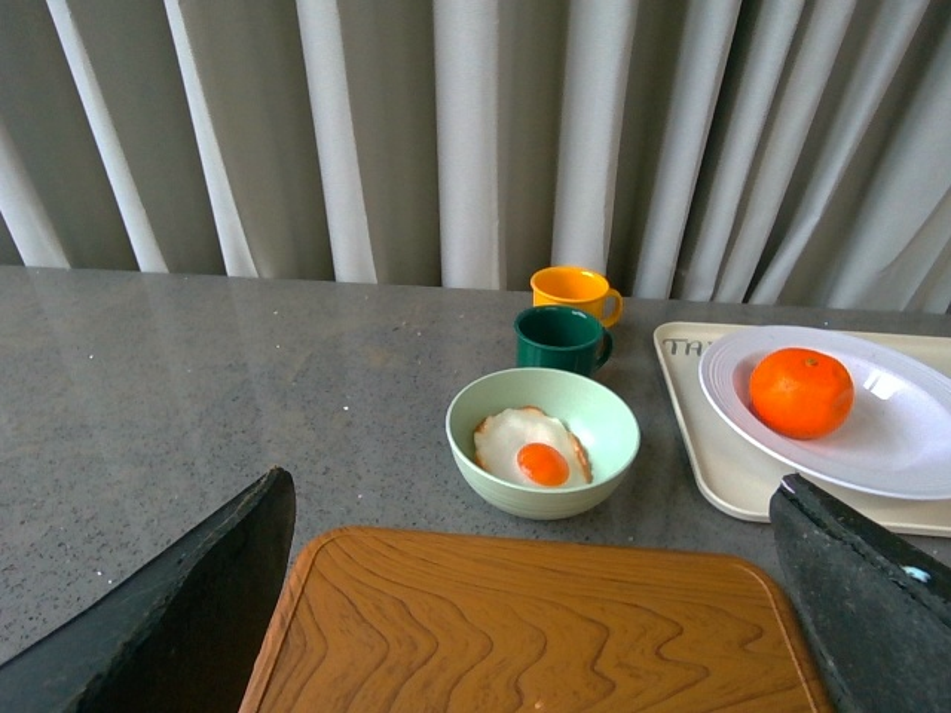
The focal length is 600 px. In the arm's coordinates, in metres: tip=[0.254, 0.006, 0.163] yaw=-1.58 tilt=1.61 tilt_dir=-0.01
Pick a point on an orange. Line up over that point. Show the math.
Orange: at (800, 386)
Spot straight below the gripper: below the image
Error right in the image ≈ 0.240 m
Error up in the image ≈ 0.304 m
Image right, in the arm's axes = (cos(yaw), sin(yaw)) = (cos(-1.58), sin(-1.58)) = (-0.009, -1.000)
Image up, in the arm's axes = (-sin(yaw), cos(yaw)) = (1.000, -0.009)
Move = error right × image right + error up × image up = 0.240 × (-0.009, -1.000) + 0.304 × (1.000, -0.009) = (0.302, -0.243) m
Goal = tip + move = (0.254, 0.006) + (0.302, -0.243) = (0.556, -0.237) m
Length of the move = √(0.302² + (-0.243)²) = 0.388 m
Lined up before the move (within 0.02 m)? 0.388 ≥ 0.02, so no
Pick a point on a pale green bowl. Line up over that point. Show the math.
Pale green bowl: at (596, 415)
Spot straight below the gripper: below the image
Error right in the image ≈ 0.086 m
Error up in the image ≈ 0.291 m
Image right, in the arm's axes = (cos(yaw), sin(yaw)) = (cos(-1.58), sin(-1.58)) = (-0.009, -1.000)
Image up, in the arm's axes = (-sin(yaw), cos(yaw)) = (1.000, -0.009)
Move = error right × image right + error up × image up = 0.086 × (-0.009, -1.000) + 0.291 × (1.000, -0.009) = (0.290, -0.089) m
Goal = tip + move = (0.254, 0.006) + (0.290, -0.089) = (0.544, -0.083) m
Length of the move = √(0.290² + (-0.089)²) = 0.303 m
Lined up before the move (within 0.02 m)? 0.303 ≥ 0.02, so no
